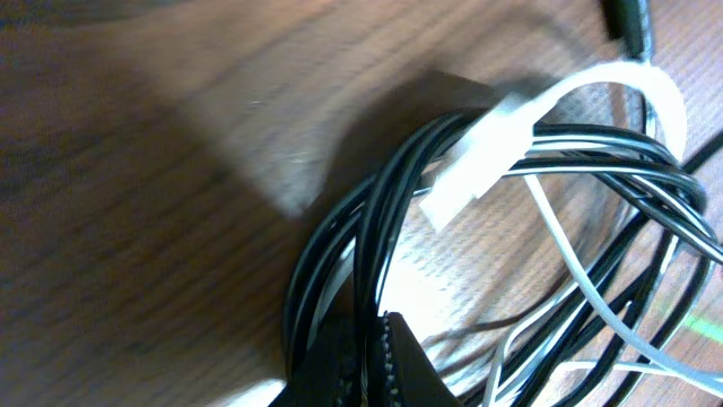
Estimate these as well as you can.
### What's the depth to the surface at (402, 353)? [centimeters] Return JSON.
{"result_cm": 7.1}

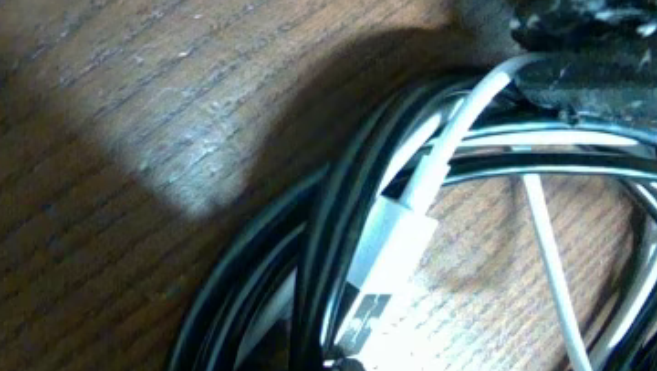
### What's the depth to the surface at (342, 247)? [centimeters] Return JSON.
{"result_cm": 8.2}

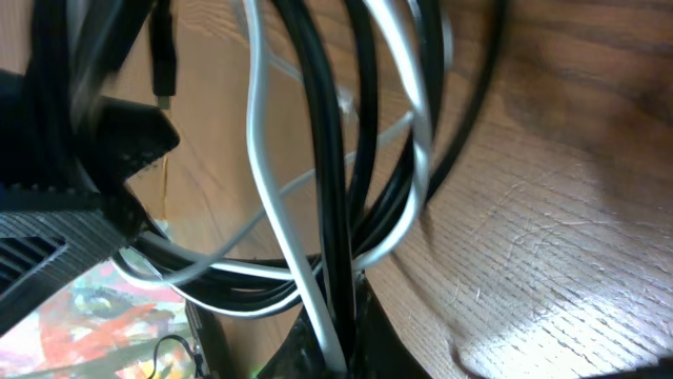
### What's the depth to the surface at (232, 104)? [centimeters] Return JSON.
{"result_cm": 42.2}

